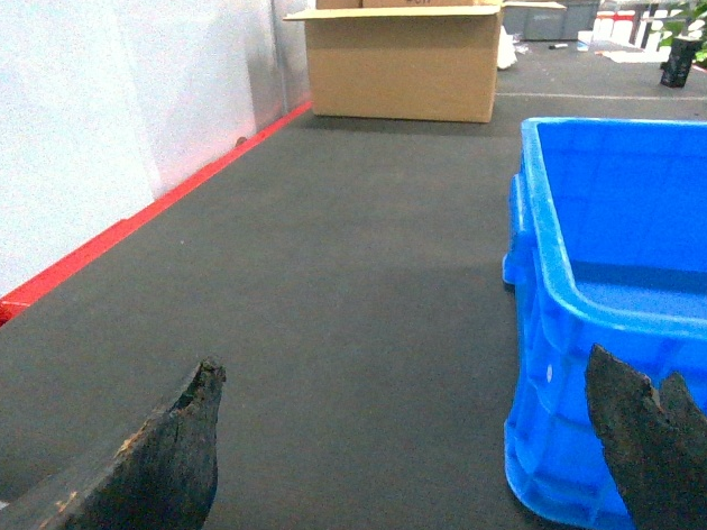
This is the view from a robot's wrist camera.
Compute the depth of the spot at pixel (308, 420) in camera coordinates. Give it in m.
0.364 metres
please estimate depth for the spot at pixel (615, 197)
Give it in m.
0.472 metres
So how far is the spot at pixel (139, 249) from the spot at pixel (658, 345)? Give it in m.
0.616 metres
